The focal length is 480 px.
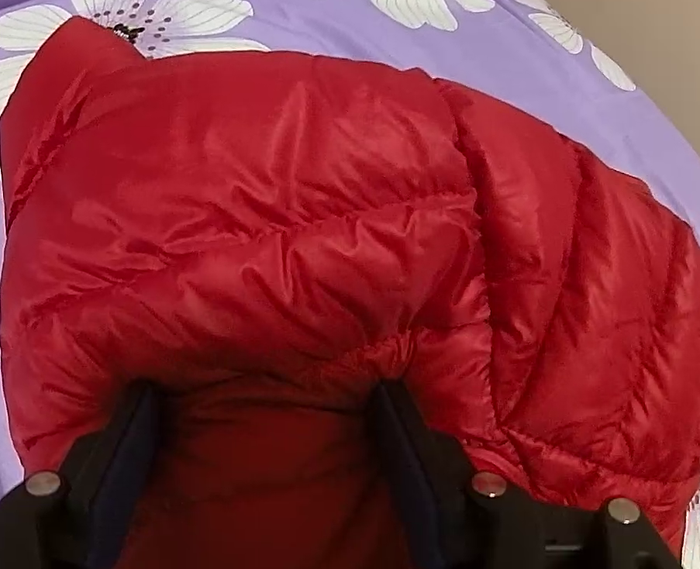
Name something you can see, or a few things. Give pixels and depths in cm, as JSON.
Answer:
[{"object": "jacket", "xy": [274, 231], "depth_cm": 10.5}]

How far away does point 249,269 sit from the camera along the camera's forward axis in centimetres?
10.0

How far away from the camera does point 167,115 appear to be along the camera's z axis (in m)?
0.109

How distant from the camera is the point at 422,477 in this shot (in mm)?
80

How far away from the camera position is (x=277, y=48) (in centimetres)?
31.1

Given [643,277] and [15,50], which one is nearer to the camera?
[643,277]

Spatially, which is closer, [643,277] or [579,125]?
[643,277]

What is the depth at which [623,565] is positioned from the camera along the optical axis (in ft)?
0.193

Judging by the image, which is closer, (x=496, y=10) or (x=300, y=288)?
(x=300, y=288)

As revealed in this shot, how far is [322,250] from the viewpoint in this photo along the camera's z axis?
0.104 meters

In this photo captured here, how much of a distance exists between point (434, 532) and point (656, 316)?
100 millimetres

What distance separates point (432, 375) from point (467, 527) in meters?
0.048

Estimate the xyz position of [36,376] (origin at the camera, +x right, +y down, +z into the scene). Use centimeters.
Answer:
(-7.5, 2.3, 9.7)

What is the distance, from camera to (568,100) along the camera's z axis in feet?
1.212

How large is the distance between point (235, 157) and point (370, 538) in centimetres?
9.2

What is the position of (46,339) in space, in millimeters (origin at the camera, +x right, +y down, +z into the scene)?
(-70, 14, 96)

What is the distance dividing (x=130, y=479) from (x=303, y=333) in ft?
0.157

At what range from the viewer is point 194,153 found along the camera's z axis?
0.344 feet
